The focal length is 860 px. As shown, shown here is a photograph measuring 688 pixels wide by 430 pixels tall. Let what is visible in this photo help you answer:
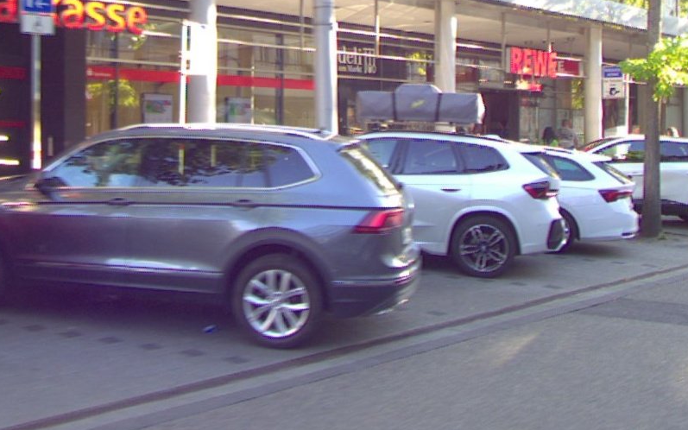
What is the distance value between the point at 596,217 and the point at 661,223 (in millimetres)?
4477

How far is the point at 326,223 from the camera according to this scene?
21.7 ft

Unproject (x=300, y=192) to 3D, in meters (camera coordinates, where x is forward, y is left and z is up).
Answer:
(6.68, 0.34, 0.16)

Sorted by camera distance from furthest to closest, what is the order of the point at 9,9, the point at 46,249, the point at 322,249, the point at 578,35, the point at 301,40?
the point at 578,35, the point at 301,40, the point at 9,9, the point at 46,249, the point at 322,249

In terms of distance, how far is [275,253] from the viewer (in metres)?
6.74

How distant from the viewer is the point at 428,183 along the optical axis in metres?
10.4

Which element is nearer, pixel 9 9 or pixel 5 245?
pixel 5 245

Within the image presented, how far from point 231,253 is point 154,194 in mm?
779

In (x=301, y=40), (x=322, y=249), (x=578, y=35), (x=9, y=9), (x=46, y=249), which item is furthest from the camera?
(x=578, y=35)

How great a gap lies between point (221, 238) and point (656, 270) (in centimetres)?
646

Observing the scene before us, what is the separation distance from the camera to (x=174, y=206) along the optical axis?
267 inches

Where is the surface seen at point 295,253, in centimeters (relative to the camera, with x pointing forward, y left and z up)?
(672, 38, -28)

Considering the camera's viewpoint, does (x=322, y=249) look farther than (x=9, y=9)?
No

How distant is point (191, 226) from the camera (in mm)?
6729

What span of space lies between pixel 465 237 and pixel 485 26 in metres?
12.2

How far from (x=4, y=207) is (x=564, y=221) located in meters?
6.31

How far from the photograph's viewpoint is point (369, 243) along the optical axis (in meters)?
6.67

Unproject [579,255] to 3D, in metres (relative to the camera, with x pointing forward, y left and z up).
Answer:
(12.15, -3.05, -0.48)

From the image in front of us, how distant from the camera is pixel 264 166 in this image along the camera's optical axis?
6.76 m

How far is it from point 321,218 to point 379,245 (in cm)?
48

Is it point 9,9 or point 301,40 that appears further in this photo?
point 301,40

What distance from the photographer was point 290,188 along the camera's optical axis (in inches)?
265

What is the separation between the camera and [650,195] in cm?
1486
